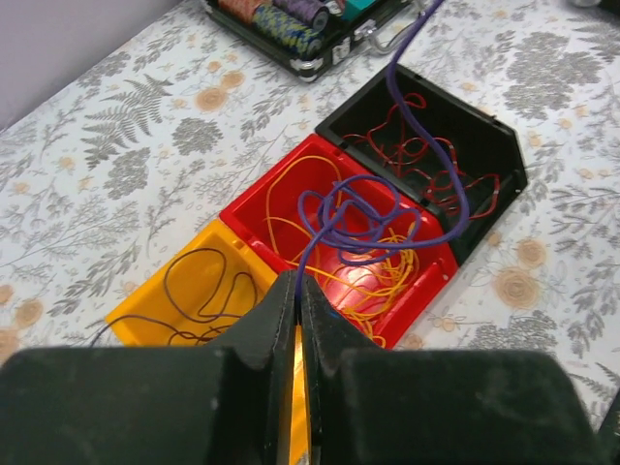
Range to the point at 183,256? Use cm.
The depth is 30.8 cm.
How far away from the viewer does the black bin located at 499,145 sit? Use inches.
The depth is 14.0 in.
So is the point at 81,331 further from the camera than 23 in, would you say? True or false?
false
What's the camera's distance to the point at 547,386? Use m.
Somewhere near 0.032 m.
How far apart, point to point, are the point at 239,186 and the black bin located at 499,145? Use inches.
About 10.5 in, straight-line.
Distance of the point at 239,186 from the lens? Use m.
Roughly 0.429 m from the viewpoint.
